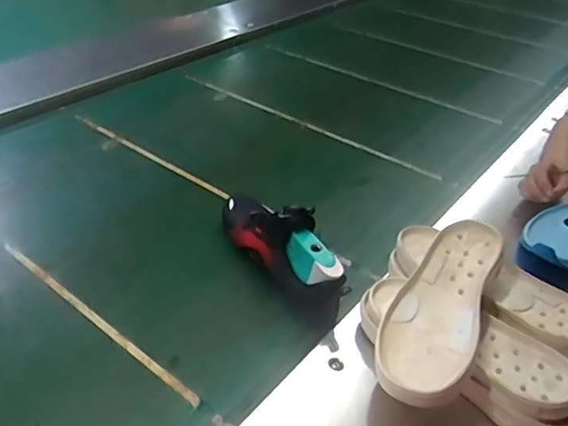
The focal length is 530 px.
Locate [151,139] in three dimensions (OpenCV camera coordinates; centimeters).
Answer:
(-27.4, -15.3, 109.2)

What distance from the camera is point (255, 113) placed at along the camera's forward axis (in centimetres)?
111.6

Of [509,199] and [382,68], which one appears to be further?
[382,68]

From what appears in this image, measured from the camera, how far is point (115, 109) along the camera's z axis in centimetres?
112.1

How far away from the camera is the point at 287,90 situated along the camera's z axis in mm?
1381

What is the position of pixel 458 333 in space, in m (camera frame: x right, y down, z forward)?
(0.180, 0.124, 0.557)

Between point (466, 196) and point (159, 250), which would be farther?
point (466, 196)

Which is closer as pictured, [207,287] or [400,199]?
[207,287]

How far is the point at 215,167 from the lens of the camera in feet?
3.477

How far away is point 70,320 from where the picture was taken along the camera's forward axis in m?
0.648

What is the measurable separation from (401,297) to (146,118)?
29.40 inches

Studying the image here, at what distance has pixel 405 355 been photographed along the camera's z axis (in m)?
0.545

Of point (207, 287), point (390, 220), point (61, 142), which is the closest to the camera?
point (207, 287)

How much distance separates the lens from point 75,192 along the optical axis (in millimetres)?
847

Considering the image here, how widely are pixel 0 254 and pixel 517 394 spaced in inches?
26.59

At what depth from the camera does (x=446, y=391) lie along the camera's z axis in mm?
489

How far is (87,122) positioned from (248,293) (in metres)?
0.568

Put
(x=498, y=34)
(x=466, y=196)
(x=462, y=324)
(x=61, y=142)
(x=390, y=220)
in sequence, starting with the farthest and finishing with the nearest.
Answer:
1. (x=498, y=34)
2. (x=466, y=196)
3. (x=61, y=142)
4. (x=390, y=220)
5. (x=462, y=324)

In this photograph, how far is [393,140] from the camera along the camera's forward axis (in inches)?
47.81

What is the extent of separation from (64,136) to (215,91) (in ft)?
1.149

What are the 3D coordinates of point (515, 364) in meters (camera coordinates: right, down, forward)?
(0.235, 0.155, 0.552)

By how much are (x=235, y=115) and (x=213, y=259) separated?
1.526 ft

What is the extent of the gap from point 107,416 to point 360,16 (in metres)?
1.347
